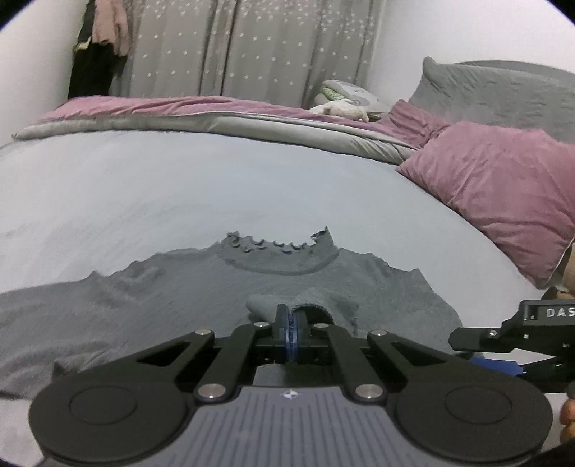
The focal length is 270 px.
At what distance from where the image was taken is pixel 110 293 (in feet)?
0.704

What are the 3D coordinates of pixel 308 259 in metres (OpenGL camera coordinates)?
(0.023, -0.014, -0.325)

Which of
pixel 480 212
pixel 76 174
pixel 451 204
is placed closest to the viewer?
pixel 76 174

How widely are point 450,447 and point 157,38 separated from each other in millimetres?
2637

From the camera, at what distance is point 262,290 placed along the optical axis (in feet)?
0.883

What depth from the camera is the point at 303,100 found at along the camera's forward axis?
213.3 centimetres

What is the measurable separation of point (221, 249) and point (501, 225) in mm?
600

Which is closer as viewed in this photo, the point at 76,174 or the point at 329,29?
the point at 76,174

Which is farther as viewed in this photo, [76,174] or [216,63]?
[216,63]

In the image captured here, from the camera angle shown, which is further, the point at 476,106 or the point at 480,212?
the point at 476,106

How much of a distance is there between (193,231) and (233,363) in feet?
0.947

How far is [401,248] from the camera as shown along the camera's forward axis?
0.404m

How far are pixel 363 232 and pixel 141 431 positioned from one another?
41.6 centimetres

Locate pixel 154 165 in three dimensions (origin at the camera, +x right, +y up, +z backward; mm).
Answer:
(-300, 183, -519)

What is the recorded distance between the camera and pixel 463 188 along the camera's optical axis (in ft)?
1.956

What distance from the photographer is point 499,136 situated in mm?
537

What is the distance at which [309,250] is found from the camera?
0.337 meters

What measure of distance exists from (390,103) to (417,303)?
1.992m

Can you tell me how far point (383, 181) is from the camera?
70.7 cm

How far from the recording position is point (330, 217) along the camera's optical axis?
1.470 feet

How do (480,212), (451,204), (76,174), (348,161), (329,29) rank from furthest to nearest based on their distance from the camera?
(329,29)
(348,161)
(451,204)
(480,212)
(76,174)

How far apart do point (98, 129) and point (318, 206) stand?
92.5 centimetres

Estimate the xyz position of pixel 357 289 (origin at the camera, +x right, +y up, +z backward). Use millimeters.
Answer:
(78, -47, -297)
